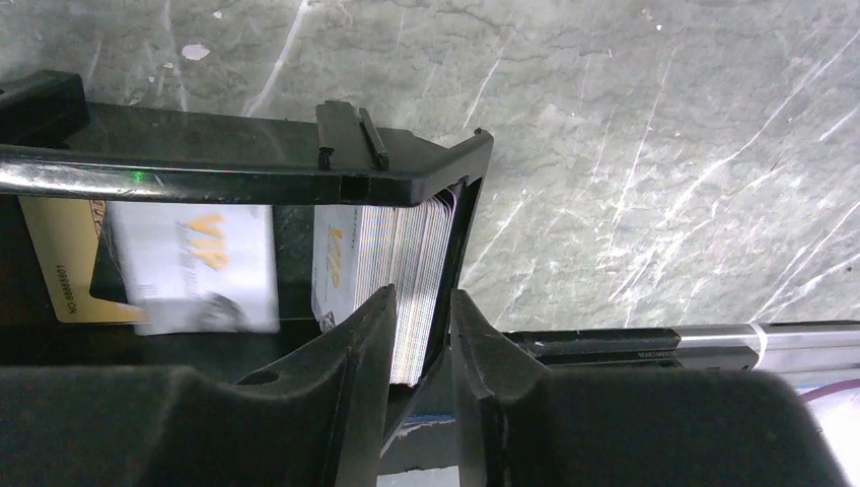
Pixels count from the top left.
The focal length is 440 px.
The orange-gold VIP card seen at (x=64, y=220): how far in front of the fingers, along the direction the hand points? about 1.3 inches
Looking at the gripper, is the orange-gold VIP card seen at (x=64, y=220) off to its left or its right? left
